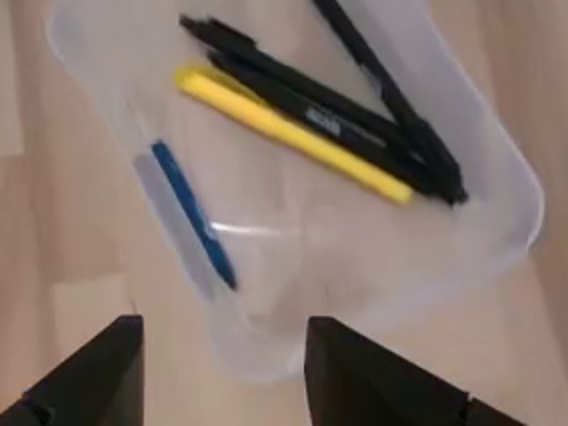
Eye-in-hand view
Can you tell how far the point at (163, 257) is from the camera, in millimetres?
Approximately 341 mm.
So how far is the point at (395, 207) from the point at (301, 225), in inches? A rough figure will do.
It comes to 2 in.
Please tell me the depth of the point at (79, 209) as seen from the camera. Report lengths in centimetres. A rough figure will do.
I'd say 35 cm.
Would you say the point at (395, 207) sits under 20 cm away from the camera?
no
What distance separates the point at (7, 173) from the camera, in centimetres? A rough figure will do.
Maybe 35 cm.
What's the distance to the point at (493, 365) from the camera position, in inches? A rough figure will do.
It's 13 in away.
